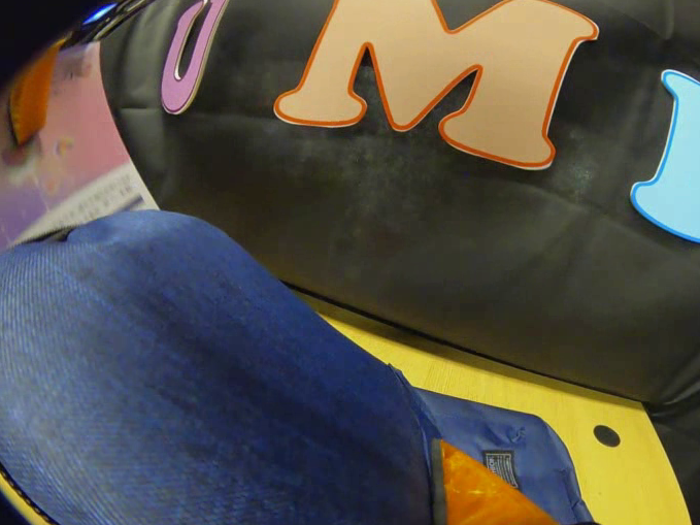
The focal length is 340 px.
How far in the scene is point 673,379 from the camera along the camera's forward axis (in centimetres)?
33.2

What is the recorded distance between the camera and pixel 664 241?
0.296m

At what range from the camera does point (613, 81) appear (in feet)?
0.859

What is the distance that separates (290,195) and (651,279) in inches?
21.05

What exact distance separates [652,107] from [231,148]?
0.603 meters

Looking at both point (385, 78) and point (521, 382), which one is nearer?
point (385, 78)

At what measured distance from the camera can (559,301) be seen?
1.251 ft

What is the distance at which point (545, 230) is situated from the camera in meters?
0.359

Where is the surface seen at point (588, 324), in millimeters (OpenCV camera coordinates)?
(337, 94, 375)

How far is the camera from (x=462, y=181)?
1.227 ft

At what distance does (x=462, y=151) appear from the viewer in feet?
1.181

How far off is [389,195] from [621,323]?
396 millimetres

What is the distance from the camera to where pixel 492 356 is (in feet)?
1.512

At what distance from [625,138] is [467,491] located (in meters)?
0.458

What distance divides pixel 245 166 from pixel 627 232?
21.63 inches

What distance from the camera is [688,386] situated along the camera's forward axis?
318 millimetres

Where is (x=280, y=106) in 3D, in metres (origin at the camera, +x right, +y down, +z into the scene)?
(-0.100, -0.226, 0.377)

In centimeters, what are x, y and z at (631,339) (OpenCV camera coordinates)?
(42.1, 12.3, 35.3)

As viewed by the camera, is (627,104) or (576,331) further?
(576,331)

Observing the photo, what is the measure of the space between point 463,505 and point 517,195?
0.379 meters
